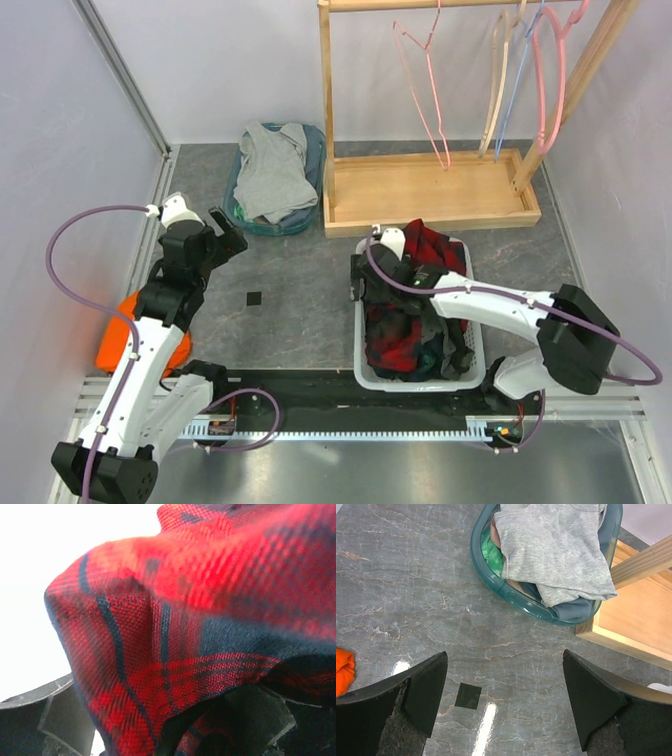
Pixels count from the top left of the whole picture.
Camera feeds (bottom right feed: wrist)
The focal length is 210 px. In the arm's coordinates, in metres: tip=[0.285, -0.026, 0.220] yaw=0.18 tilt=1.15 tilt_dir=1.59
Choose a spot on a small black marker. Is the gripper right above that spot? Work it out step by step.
Small black marker: at (467, 696)
Going straight down, the gripper lands at: (462, 669)
Gap right in the picture ≈ 0.012 m
Gap up in the picture ≈ -0.042 m
Picture right, in the arm's axes = (cos(yaw), sin(yaw)) = (cos(0.18), sin(0.18)) = (0.984, 0.179)
Picture up, in the arm's axes = (-sin(yaw), cos(yaw)) = (-0.179, 0.984)
Move = gap right × picture right + gap up × picture up = 0.012 × (0.984, 0.179) + (-0.042) × (-0.179, 0.984) = (0.019, -0.039) m
New position = tip + move = (0.285, -0.026) + (0.019, -0.039) = (0.304, -0.065) m
Distance to move = √(0.019² + (-0.039)²) = 0.043 m
Lined up (within 0.02 m)? 0.043 ≥ 0.02, so no
